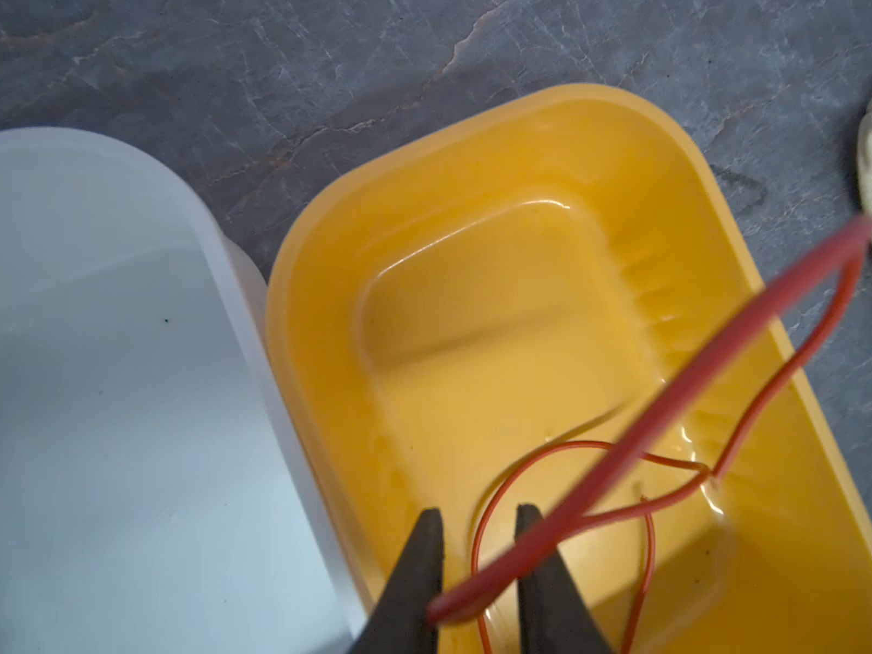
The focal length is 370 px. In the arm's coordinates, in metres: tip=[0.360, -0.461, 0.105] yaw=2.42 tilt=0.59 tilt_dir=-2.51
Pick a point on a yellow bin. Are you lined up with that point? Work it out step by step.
Yellow bin: at (514, 271)
Going straight down, the gripper lands at: (469, 534)
Error right in the picture ≈ 0.034 m
Error up in the picture ≈ 0.085 m
Picture right, in the arm's axes = (cos(yaw), sin(yaw)) = (cos(2.42), sin(2.42)) = (-0.751, 0.661)
Picture up, in the arm's axes = (-sin(yaw), cos(yaw)) = (-0.661, -0.751)
Move = error right × picture right + error up × picture up = 0.034 × (-0.751, 0.661) + 0.085 × (-0.661, -0.751) = (-0.082, -0.041) m
Goal = tip + move = (0.360, -0.461) + (-0.082, -0.041) = (0.278, -0.502) m
Distance to move = √((-0.082)² + (-0.041)²) = 0.092 m
Lined up (within 0.02 m)? 0.092 ≥ 0.02, so no
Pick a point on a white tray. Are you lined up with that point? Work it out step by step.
White tray: at (136, 530)
Going straight down, the gripper lands at: (469, 534)
Error right in the picture ≈ -0.132 m
Error up in the picture ≈ -0.024 m
Picture right, in the arm's axes = (cos(yaw), sin(yaw)) = (cos(2.42), sin(2.42)) = (-0.751, 0.661)
Picture up, in the arm's axes = (-sin(yaw), cos(yaw)) = (-0.661, -0.751)
Move = error right × picture right + error up × picture up = -0.132 × (-0.751, 0.661) + (-0.024) × (-0.661, -0.751) = (0.115, -0.069) m
Goal = tip + move = (0.360, -0.461) + (0.115, -0.069) = (0.475, -0.530) m
Distance to move = √(0.115² + (-0.069)²) = 0.134 m
Lined up (within 0.02 m)? 0.134 ≥ 0.02, so no
